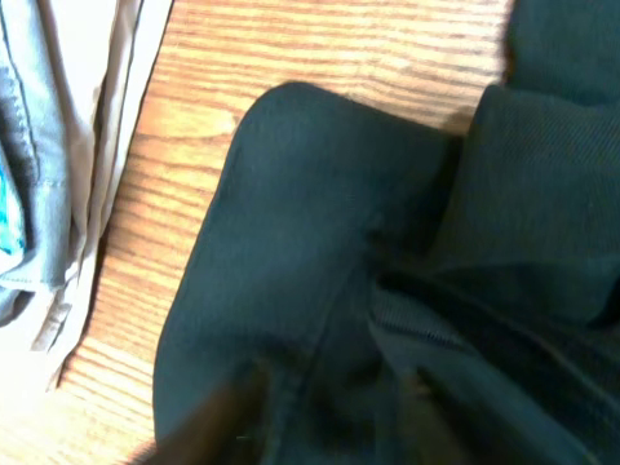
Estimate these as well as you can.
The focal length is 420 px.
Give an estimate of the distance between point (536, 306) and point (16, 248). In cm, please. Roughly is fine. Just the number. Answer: 18
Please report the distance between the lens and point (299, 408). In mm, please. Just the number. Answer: 164
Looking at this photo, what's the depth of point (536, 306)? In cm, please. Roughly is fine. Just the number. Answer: 13
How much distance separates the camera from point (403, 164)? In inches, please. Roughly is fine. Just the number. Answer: 6
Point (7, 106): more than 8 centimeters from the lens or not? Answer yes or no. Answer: yes
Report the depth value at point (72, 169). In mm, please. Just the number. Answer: 169
